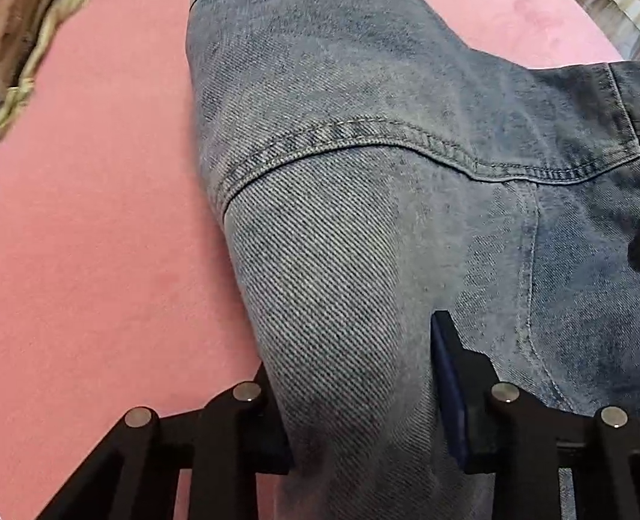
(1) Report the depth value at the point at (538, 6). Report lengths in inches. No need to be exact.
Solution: 16 in.
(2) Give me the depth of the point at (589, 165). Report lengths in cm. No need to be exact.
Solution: I'd estimate 16 cm.
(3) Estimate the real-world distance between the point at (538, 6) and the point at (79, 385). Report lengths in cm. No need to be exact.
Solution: Straight line: 70 cm.
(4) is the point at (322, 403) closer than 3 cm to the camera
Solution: No
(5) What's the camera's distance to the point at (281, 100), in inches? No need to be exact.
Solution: 4 in from the camera.
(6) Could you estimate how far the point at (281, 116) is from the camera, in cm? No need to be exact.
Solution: 10 cm, roughly.
